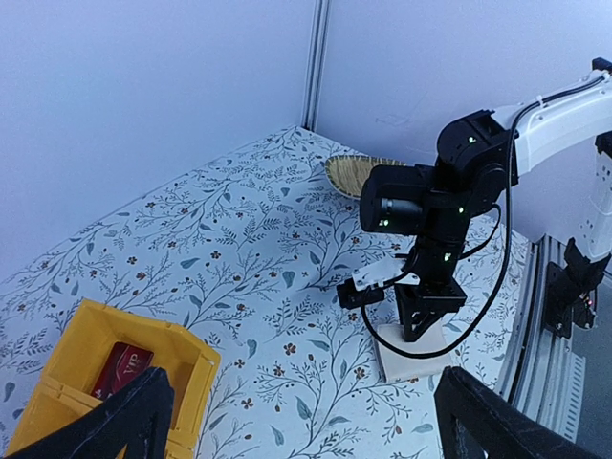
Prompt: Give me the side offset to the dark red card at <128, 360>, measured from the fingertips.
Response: Left by 215mm.

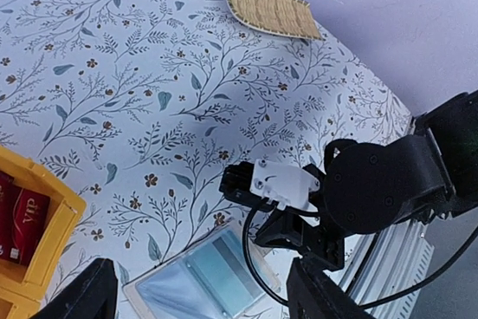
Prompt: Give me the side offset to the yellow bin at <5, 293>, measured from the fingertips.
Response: Left by 177mm.

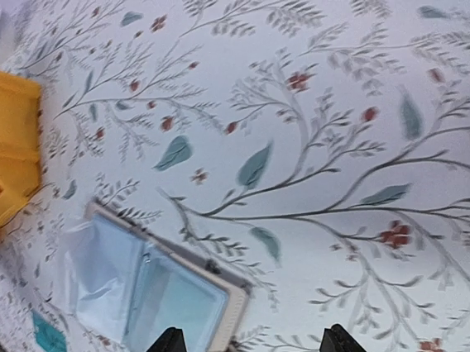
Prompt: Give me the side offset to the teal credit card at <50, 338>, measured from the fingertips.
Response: Left by 240mm.

